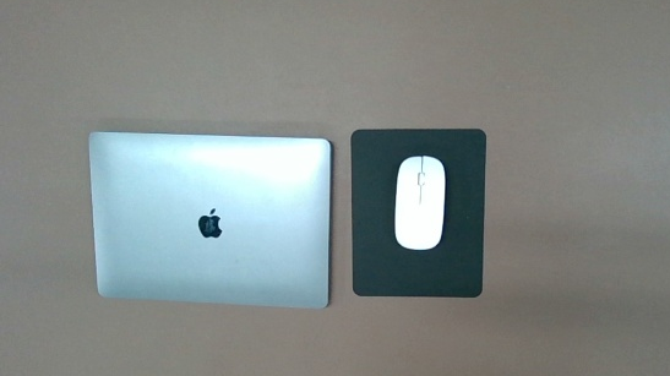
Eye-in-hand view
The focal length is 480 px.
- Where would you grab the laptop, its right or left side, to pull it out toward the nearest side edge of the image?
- left
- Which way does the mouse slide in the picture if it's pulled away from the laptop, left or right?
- right
